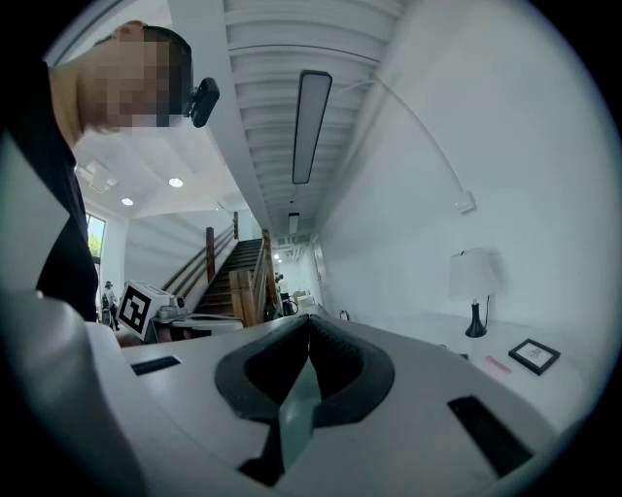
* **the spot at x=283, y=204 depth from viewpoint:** 2782 mm.
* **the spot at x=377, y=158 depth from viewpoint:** 1073 mm.
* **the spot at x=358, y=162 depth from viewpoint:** 1378 mm.
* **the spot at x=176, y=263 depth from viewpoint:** 1891 mm.
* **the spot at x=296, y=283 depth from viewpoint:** 5063 mm.
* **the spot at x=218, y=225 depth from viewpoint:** 3793 mm.
